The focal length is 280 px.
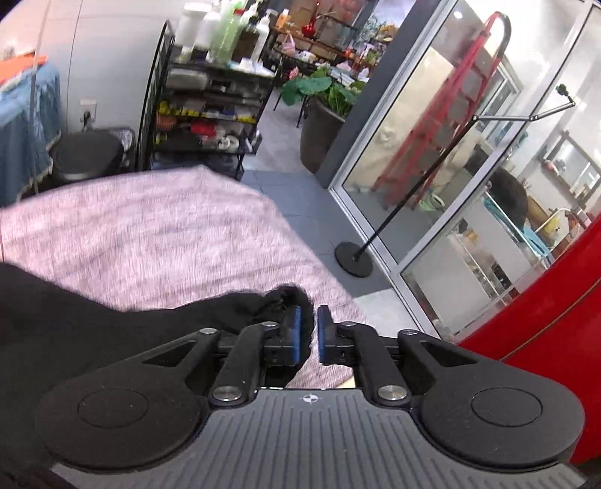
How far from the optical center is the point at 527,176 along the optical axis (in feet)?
3.562

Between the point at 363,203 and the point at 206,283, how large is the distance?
194.5 centimetres

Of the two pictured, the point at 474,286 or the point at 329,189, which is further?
the point at 329,189

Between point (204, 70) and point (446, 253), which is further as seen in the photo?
point (446, 253)

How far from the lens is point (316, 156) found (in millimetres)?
2243

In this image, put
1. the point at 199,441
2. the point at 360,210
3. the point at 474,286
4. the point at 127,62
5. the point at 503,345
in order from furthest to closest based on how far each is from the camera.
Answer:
the point at 360,210 > the point at 474,286 > the point at 127,62 > the point at 503,345 > the point at 199,441

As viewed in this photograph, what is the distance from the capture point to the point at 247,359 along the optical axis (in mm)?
73

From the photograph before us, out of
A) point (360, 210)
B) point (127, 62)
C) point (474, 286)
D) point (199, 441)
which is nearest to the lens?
point (199, 441)

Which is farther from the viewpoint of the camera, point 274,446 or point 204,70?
point 204,70

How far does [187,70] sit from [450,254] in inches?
58.39

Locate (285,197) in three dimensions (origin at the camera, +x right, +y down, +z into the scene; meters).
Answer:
(-0.143, -0.386, 1.902)

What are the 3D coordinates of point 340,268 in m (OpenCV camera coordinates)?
(0.193, 0.087, 1.606)

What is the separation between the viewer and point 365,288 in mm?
1575

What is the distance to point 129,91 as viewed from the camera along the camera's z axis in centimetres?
92.3

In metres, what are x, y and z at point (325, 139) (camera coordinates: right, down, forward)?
(0.154, -0.921, 2.136)

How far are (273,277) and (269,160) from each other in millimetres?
2107

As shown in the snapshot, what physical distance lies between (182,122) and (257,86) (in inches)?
9.94

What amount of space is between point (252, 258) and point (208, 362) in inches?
8.43

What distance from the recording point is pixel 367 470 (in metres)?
0.037

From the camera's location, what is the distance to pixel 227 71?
67.0 cm

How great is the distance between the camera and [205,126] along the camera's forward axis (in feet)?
2.445

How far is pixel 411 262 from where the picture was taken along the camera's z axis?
1.603m

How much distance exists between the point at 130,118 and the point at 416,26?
1.865 m
